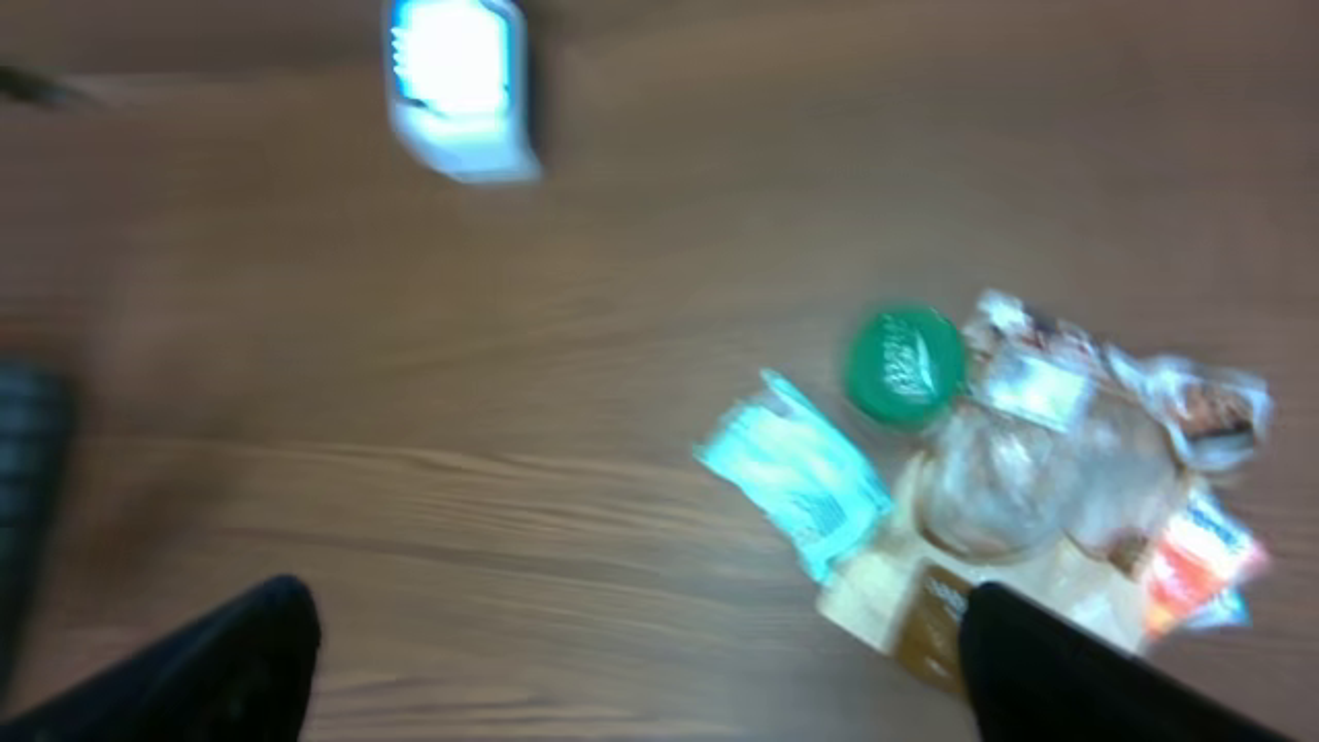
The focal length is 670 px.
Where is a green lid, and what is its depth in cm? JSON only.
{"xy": [903, 372], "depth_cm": 35.3}
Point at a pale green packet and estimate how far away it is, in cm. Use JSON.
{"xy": [775, 450], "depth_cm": 42.1}
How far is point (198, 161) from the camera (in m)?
0.666
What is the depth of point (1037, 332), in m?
0.402
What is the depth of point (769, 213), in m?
0.483
